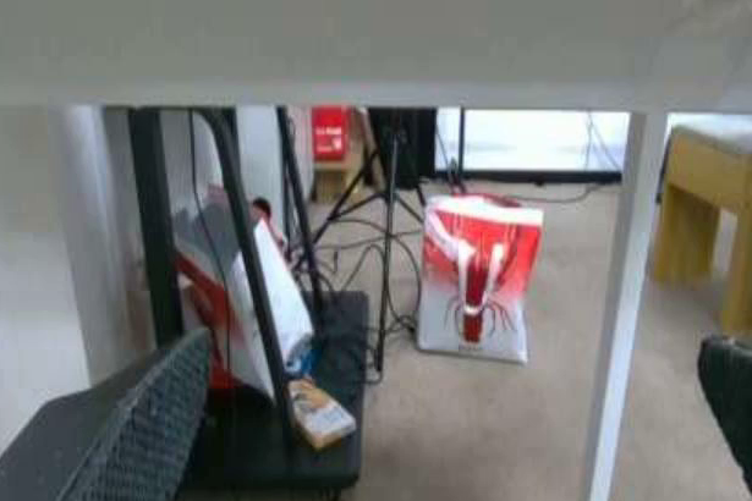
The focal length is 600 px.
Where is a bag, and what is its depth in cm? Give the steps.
Location: (479, 236)
Edge pixels: (422, 270), (528, 281)
Span in pixels = sqrt((528 - 422)**2 + (281 - 270)**2) = 107 px
True span ~ 26.7 cm
Depth = focal length * true span / span in pixels = 600 * 26.7 / 107 = 149.7 cm
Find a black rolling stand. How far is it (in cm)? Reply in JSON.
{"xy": [247, 446], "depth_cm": 112.8}
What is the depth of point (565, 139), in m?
2.874
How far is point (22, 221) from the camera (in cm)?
85.4
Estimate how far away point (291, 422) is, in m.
1.121
